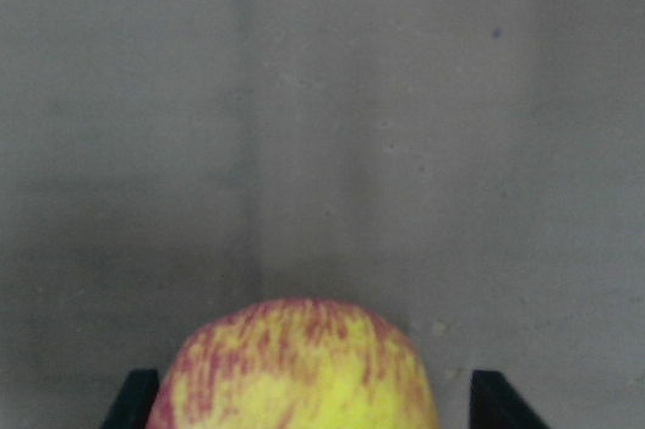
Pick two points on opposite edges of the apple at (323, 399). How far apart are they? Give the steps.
Physical size ≈ 5.7 cm
Edge pixels: (157, 399), (432, 399)
Size in pixels = 432 - 157 = 275 px
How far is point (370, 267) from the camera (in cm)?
15.6
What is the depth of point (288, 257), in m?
0.157
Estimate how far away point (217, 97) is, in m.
0.149
